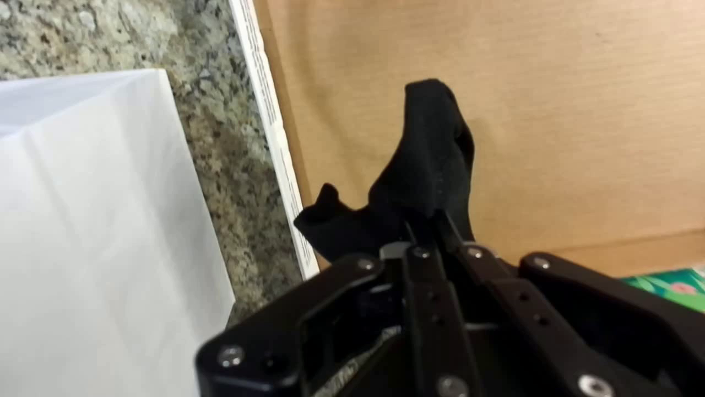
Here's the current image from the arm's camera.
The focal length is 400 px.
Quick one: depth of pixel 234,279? Depth: 39.8 cm.
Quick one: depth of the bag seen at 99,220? Depth: 21.8 cm.
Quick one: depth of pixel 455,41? Depth: 29.8 cm.
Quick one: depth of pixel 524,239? Depth: 38.2 cm.
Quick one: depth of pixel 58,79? Depth: 29.5 cm.
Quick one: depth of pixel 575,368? Depth: 7.3 cm.
